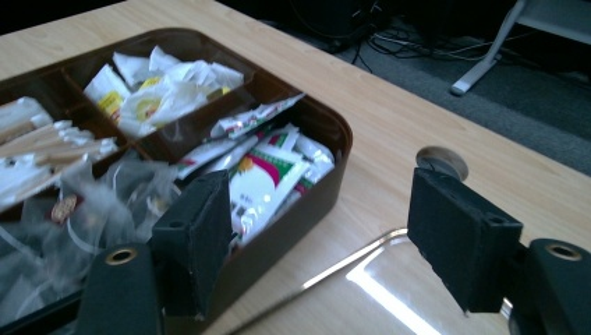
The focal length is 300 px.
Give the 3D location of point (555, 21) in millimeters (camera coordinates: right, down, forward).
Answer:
(1200, -671, 1389)

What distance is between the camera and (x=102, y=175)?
0.212m

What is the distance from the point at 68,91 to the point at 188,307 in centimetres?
30.4

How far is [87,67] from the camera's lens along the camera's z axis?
0.285 m

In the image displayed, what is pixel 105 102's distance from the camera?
0.276 m

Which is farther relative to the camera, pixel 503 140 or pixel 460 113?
pixel 460 113

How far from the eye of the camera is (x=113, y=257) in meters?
0.063

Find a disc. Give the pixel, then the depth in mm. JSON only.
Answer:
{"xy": [442, 162], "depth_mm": 302}

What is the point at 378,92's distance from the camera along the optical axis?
36.8 centimetres

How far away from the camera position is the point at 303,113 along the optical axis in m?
0.265

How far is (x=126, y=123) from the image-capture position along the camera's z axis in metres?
0.239

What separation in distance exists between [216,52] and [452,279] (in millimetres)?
300

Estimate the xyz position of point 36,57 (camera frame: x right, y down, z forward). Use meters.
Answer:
(-0.328, -0.139, 0.383)

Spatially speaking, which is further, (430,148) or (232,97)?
(430,148)

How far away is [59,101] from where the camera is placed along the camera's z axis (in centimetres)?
28.1

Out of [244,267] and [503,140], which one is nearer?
[244,267]

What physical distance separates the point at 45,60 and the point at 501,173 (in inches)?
21.33

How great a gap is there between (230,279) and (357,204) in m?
0.129
